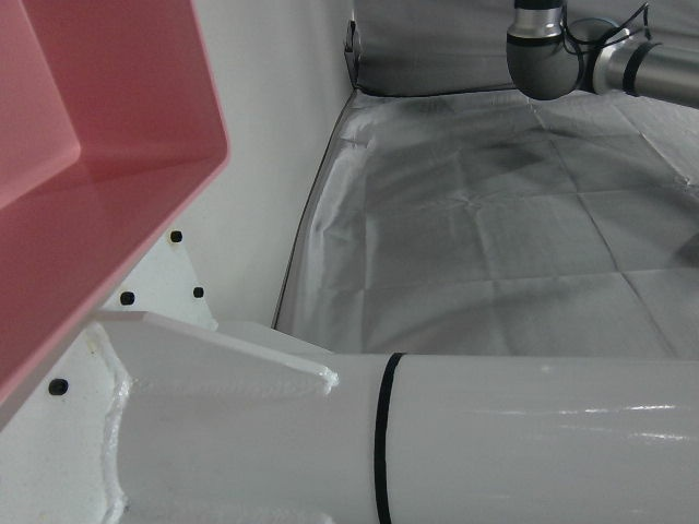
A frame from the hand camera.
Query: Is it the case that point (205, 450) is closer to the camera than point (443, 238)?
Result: Yes.
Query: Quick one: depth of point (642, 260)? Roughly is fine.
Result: Looks like 713 mm.
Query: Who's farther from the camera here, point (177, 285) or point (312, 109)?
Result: The more distant is point (312, 109).
